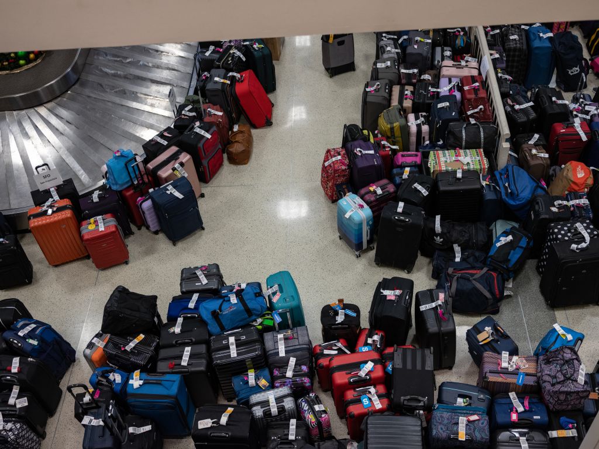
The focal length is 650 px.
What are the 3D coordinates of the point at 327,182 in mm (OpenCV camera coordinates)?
(332, -489, 7562)

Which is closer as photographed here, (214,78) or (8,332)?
(8,332)

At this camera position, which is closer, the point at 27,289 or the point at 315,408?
the point at 315,408

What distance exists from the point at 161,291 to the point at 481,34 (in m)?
5.21

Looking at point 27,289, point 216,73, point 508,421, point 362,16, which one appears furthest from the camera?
point 216,73

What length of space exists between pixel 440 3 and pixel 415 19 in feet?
0.34

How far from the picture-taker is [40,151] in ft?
27.3

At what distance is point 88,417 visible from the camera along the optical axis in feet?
17.8

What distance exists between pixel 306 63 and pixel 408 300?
17.1 ft

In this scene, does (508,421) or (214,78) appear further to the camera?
(214,78)

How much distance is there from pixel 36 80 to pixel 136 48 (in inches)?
62.2

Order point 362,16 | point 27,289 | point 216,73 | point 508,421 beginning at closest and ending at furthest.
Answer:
point 362,16 → point 508,421 → point 27,289 → point 216,73

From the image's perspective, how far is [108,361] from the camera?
19.8ft

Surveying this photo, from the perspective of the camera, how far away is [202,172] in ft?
26.5

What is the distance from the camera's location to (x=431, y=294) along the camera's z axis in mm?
6020

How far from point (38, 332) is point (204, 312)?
1617mm

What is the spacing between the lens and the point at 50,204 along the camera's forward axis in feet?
23.2

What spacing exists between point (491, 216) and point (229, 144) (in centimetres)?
346

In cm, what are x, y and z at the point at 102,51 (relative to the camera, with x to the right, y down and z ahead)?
(-297, -261, 974)

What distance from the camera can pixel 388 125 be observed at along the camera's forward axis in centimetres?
764

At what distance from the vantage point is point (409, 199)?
6.81 metres

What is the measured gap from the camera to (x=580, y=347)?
616cm

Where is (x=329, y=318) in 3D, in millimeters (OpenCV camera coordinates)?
(281, 875, 6023)
